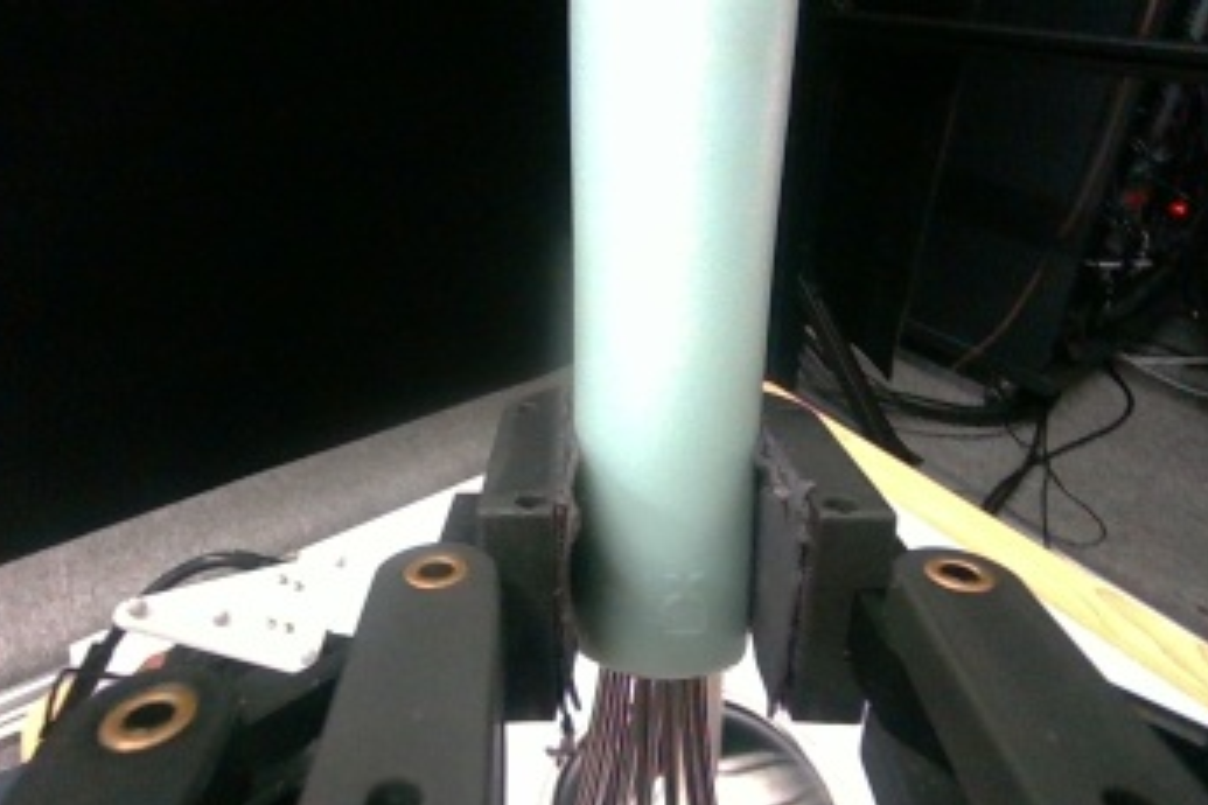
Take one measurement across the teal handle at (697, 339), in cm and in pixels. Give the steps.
True span ≈ 2.2 cm
Edges: (575, 339), (765, 339)
Span in pixels = 765 - 575 = 190 px
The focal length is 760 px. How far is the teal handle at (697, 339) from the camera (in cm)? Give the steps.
Depth = focal length × true span / span in pixels = 760 × 2.2 / 190 = 8.8 cm
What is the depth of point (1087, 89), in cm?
119.4
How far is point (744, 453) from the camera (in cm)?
9.1
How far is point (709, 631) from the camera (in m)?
0.092
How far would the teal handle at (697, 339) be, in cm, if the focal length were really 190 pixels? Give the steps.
Depth = focal length × true span / span in pixels = 190 × 2.2 / 190 = 2.2 cm
